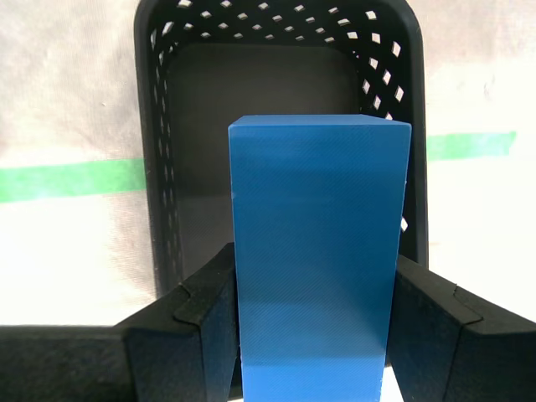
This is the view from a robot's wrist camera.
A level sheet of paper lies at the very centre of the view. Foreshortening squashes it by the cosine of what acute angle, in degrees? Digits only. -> 13
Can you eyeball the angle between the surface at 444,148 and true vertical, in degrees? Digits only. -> 90
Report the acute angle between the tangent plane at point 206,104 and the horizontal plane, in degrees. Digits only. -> 0
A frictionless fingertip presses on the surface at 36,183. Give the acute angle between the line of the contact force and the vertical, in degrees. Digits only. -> 0
